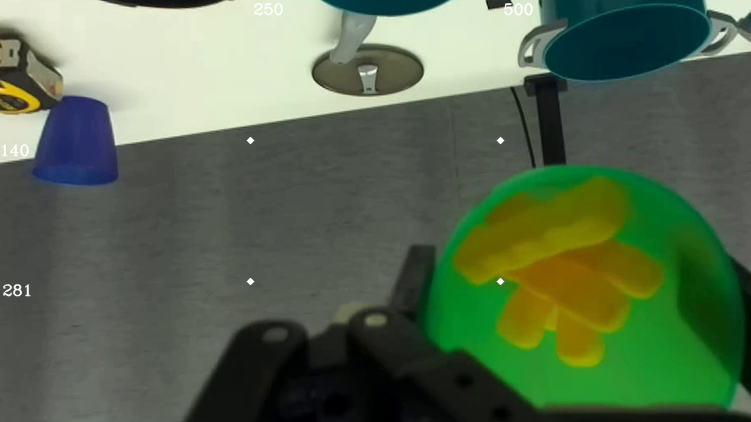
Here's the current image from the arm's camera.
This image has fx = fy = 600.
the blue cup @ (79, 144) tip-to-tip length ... 3 inches
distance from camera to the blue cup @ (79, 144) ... 23 inches
